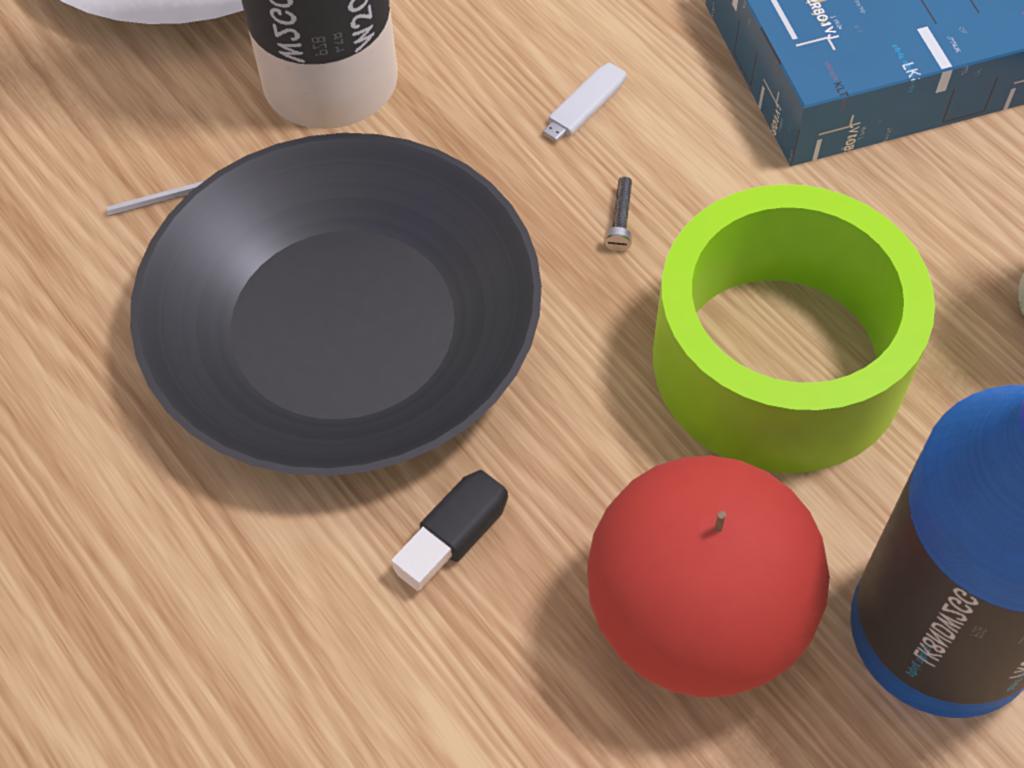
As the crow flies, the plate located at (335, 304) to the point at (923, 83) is 25.4 centimetres.
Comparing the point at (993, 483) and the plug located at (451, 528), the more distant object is the plug located at (451, 528).
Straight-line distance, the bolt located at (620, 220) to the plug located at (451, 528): 15.4 centimetres.
